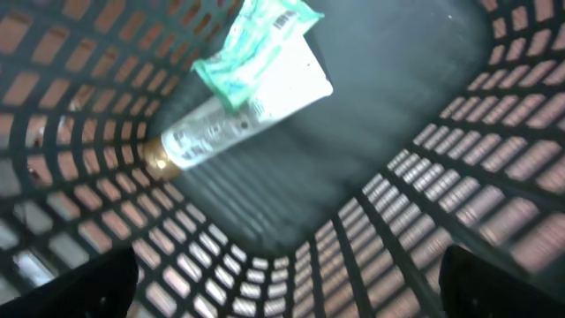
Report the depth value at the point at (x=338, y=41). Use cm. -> Around 31.1 centimeters.
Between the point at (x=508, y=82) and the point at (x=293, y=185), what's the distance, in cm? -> Roughly 22.3 centimeters in a straight line.
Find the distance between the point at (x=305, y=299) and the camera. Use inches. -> Roughly 9.6 inches.
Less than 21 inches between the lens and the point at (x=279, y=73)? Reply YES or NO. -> YES.
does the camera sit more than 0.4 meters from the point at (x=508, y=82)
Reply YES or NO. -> NO.
